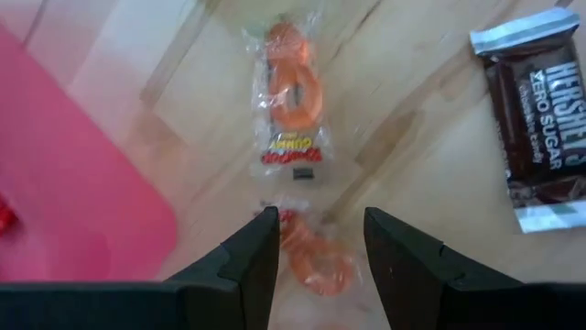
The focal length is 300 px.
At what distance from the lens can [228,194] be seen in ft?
0.473

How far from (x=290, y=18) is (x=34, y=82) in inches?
6.54

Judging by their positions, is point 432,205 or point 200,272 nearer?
point 200,272

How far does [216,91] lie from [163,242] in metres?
0.083

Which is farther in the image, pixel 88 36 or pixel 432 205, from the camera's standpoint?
pixel 88 36

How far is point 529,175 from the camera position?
103 mm

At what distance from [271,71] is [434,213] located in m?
0.091

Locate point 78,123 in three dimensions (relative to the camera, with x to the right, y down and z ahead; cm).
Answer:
(-12.7, -2.6, 17.1)

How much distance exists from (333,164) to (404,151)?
2.9 centimetres

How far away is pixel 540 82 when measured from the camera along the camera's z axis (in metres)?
0.101

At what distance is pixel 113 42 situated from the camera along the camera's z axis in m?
0.162

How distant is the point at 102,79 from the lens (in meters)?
0.165

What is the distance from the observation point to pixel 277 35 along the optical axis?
0.134m

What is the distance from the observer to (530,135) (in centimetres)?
10.2

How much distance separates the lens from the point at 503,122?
0.349 feet

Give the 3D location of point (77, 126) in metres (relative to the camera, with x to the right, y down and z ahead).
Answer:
(-0.127, -0.024, 0.171)

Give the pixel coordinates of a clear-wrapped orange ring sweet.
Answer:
(314, 259)
